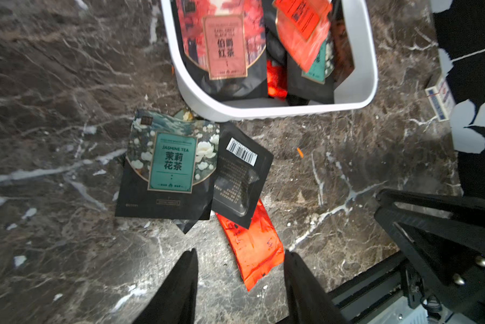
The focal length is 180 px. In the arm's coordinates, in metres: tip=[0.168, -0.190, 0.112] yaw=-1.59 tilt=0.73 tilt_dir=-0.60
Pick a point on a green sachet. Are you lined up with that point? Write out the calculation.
Green sachet: at (167, 162)
Where the gripper would land if lowered straight down: (201, 221)
Error right in the image ≈ -0.035 m
Error up in the image ≈ 0.054 m
Image right, in the arm's axes = (cos(yaw), sin(yaw)) = (cos(-1.59), sin(-1.59)) = (-0.019, -1.000)
Image up, in the arm's axes = (-sin(yaw), cos(yaw)) = (1.000, -0.019)
Move = error right * image right + error up * image up = -0.035 * (-0.019, -1.000) + 0.054 * (1.000, -0.019) = (0.055, 0.034) m
New position = tip + move = (0.168, -0.190) + (0.055, 0.034) = (0.223, -0.156) m
Length of the move = sqrt(0.055^2 + 0.034^2) = 0.065 m
Lined up (within 0.02 m)? 0.065 >= 0.02, so no
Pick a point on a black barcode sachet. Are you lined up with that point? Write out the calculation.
Black barcode sachet: at (240, 173)
Where the gripper would land if lowered straight down: (201, 221)
Error right in the image ≈ 0.038 m
Error up in the image ≈ 0.047 m
Image right, in the arm's axes = (cos(yaw), sin(yaw)) = (cos(-1.59), sin(-1.59)) = (-0.019, -1.000)
Image up, in the arm's axes = (-sin(yaw), cos(yaw)) = (1.000, -0.019)
Move = error right * image right + error up * image up = 0.038 * (-0.019, -1.000) + 0.047 * (1.000, -0.019) = (0.046, -0.039) m
New position = tip + move = (0.168, -0.190) + (0.046, -0.039) = (0.214, -0.229) m
Length of the move = sqrt(0.046^2 + (-0.039)^2) = 0.060 m
Lined up (within 0.02 m)? 0.060 >= 0.02, so no
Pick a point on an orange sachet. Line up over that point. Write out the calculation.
Orange sachet: at (252, 247)
Where the gripper would land if lowered straight down: (201, 221)
Error right in the image ≈ 0.052 m
Error up in the image ≈ -0.026 m
Image right, in the arm's axes = (cos(yaw), sin(yaw)) = (cos(-1.59), sin(-1.59)) = (-0.019, -1.000)
Image up, in the arm's axes = (-sin(yaw), cos(yaw)) = (1.000, -0.019)
Move = error right * image right + error up * image up = 0.052 * (-0.019, -1.000) + (-0.026) * (1.000, -0.019) = (-0.027, -0.052) m
New position = tip + move = (0.168, -0.190) + (-0.027, -0.052) = (0.141, -0.242) m
Length of the move = sqrt((-0.027)^2 + (-0.052)^2) = 0.059 m
Lined up already (within 0.02 m)? 0.059 >= 0.02, so no
